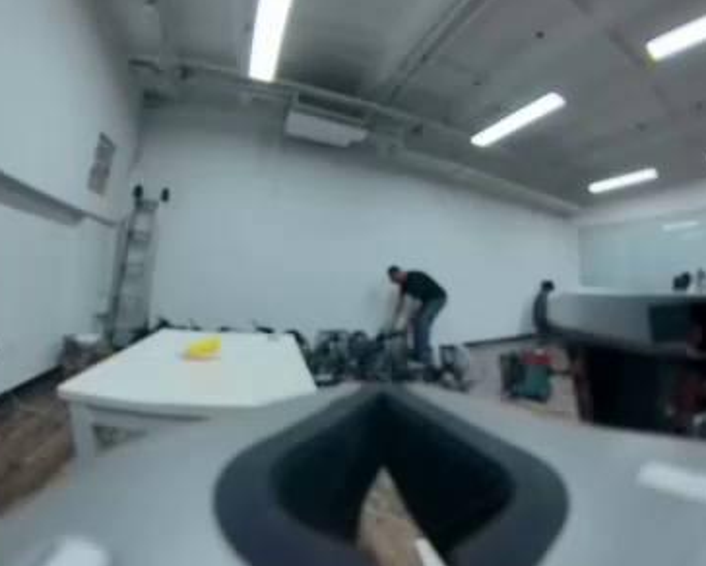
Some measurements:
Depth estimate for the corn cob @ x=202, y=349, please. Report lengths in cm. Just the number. 97
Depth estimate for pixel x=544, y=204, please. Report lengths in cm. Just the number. 540
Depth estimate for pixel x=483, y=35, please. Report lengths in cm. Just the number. 223
